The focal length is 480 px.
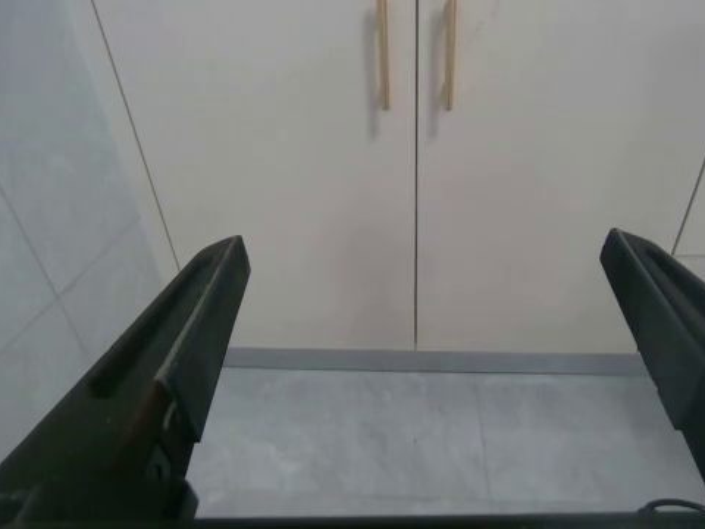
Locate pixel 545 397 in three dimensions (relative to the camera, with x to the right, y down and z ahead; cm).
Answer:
(38.7, 26.6, 91.3)

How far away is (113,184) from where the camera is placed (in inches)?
28.32

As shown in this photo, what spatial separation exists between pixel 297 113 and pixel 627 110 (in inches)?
17.44

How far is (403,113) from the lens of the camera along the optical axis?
0.639 m

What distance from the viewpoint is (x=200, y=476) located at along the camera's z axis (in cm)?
86.2

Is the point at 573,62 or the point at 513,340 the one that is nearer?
the point at 573,62

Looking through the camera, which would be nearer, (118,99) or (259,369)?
(118,99)

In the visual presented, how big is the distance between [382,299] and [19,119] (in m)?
0.553

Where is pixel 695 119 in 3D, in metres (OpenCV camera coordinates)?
(0.457, -0.194, 0.590)

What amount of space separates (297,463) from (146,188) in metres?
0.538

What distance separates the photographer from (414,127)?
64.7 centimetres

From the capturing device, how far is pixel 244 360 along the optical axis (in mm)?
1029

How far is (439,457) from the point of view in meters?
0.846

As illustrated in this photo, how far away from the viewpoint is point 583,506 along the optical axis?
2.468 feet

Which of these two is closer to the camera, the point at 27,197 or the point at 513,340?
the point at 27,197

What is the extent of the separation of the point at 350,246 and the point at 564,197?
33.8 cm

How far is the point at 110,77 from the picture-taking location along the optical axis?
666mm
